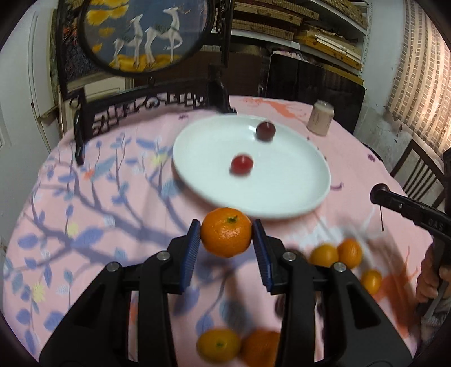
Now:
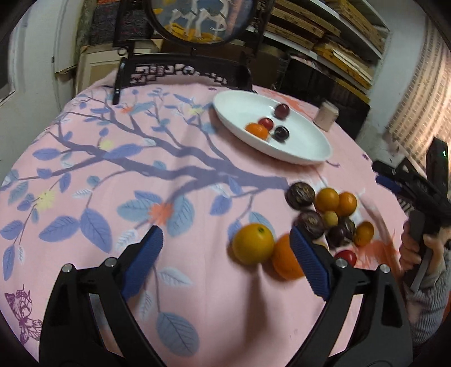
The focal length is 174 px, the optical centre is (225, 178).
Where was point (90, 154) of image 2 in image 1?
[60, 243]
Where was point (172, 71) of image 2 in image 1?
[132, 109]
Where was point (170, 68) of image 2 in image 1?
[130, 106]
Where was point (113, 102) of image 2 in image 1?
[78, 163]
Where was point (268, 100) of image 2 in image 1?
[247, 119]
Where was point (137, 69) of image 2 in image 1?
[96, 117]
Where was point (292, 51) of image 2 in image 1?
[273, 46]
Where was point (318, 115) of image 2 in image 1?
[312, 116]
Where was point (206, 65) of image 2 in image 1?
[171, 90]
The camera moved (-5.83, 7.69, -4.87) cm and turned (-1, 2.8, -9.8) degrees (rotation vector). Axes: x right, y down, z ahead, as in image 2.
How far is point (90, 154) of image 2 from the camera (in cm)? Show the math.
Same point in image 1: (60, 243)
Lens distortion: too large to triangulate
Depth by eye ≈ 17.8 cm
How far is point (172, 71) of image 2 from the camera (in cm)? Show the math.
Same point in image 1: (132, 109)
Lens distortion: too large to triangulate
Depth by eye ≈ 37.0 cm
